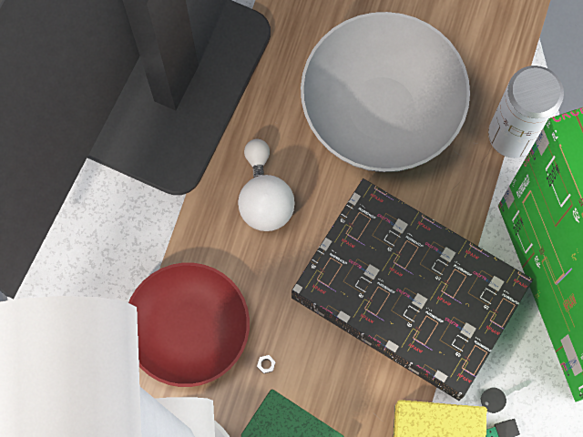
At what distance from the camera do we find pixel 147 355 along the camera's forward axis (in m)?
1.268

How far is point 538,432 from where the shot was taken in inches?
49.70

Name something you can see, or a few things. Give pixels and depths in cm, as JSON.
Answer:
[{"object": "can", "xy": [525, 110], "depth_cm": 120.4}, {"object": "key", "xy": [498, 397], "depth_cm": 126.8}]

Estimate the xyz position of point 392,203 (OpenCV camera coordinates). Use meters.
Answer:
(0.100, -0.015, 1.275)

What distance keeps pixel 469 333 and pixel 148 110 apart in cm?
40.2

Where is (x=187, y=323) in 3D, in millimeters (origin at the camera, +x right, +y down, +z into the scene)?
(-104, 105, 1285)

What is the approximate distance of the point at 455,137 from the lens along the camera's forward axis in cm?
127.8

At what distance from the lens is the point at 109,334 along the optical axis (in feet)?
2.122

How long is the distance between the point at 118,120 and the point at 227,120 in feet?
0.369

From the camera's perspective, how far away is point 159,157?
132.3cm

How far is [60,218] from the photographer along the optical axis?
4.328 ft

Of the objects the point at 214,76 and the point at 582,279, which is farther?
the point at 214,76

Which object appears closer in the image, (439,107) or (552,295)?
(552,295)

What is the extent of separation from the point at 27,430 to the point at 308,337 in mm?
681

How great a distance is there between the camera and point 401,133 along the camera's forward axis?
4.379ft

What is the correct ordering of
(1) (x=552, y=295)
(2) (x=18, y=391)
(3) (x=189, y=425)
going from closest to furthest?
1. (2) (x=18, y=391)
2. (3) (x=189, y=425)
3. (1) (x=552, y=295)

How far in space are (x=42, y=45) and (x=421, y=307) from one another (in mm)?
477

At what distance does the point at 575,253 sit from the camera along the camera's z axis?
110.4cm
